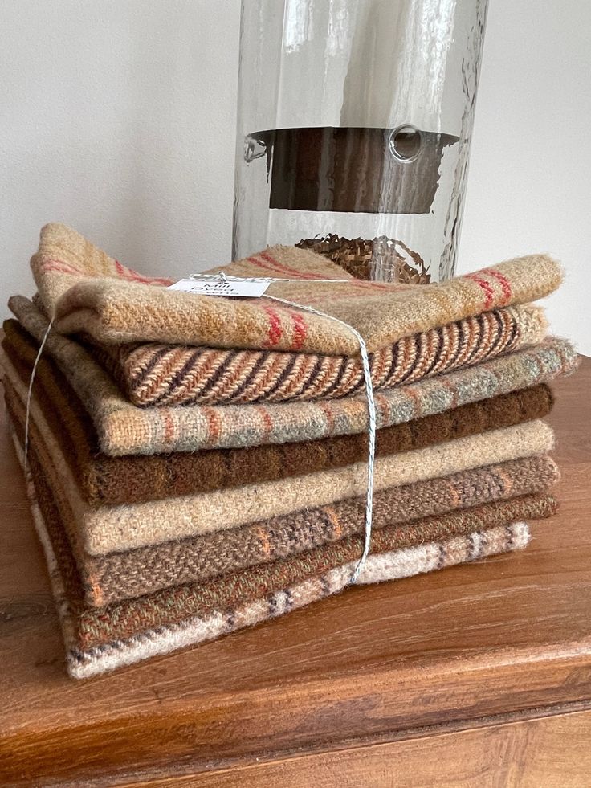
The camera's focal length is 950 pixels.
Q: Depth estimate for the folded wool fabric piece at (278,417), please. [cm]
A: Looks like 35.5 cm.
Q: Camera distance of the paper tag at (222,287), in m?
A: Roughly 0.445 m.
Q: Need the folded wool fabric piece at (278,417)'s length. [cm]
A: Around 18.8 cm long.
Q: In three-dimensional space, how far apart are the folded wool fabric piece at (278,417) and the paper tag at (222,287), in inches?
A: 4.4 in or so.
